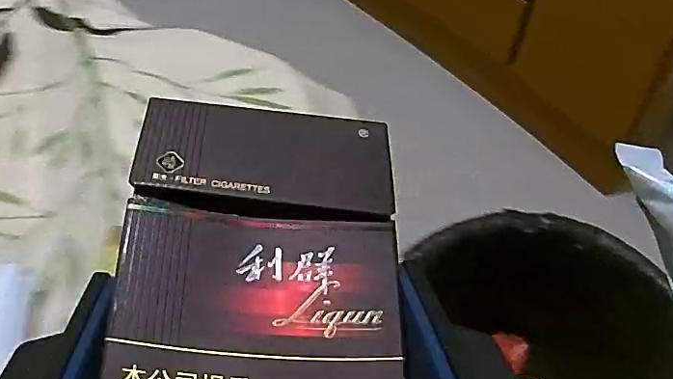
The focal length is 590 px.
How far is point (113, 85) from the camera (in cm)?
27.5
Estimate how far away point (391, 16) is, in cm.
155.7
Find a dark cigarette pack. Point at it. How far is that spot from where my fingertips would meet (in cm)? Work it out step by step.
Where the fingertips would meet: pixel (253, 292), depth ≈ 13.1 cm
Dark cigarette pack: pixel (253, 370), depth ≈ 9.7 cm
Forward = object depth - fingertip depth = 9.7 - 13.1 = -3.4 cm
Right of the fingertips ≈ 0.0 cm
Down from the fingertips ≈ 0.5 cm
Distance = sqrt(forward^2 + right^2 + down^2) = sqrt((-3.4)^2 + 0.0^2 + 0.5^2) = 3.4 cm
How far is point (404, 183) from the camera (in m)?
1.123
